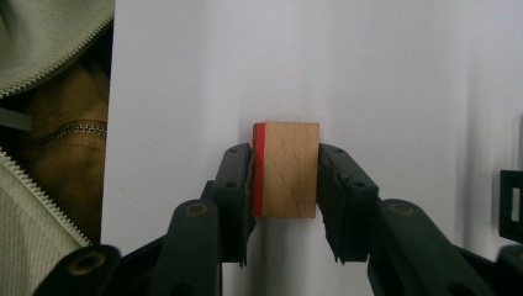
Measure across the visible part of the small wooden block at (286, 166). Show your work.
Physical span ≈ 3.1 cm
Endpoints: (286, 122), (286, 216)
Span in pixels = 216 - 122 = 94 px
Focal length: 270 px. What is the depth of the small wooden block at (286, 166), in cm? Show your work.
Depth = focal length * physical span / span in pixels = 270 * 3.1 / 94 = 8.9 cm
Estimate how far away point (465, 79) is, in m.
0.111
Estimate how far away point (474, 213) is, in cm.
11.2
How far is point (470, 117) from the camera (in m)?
0.112
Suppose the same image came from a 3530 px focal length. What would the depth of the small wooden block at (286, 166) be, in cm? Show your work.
Depth = focal length * physical span / span in pixels = 3530 * 3.1 / 94 = 116.4 cm
